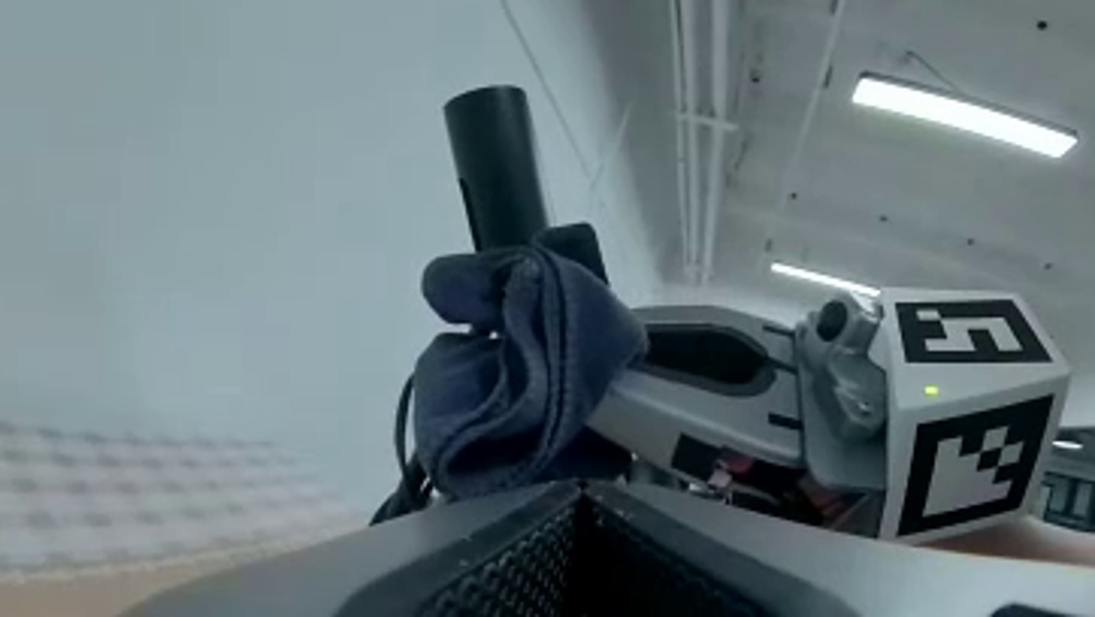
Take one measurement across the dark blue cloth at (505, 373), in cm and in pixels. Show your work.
Actual size ≈ 7.1 cm
Endpoints: (415, 373), (618, 373)
Size in the image = 618 - 415 = 203 px
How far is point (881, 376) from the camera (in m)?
0.151
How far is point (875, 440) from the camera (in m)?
0.138
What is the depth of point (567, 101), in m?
2.086
